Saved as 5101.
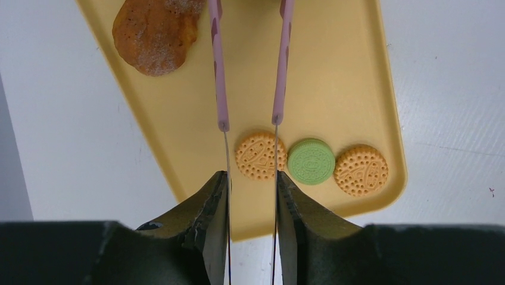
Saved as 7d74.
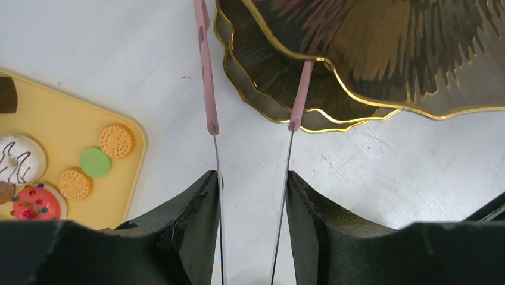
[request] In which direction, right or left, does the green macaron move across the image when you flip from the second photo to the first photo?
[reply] Right
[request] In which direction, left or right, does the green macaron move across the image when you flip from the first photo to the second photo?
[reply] Left
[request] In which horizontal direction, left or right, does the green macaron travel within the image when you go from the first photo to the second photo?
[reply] Left
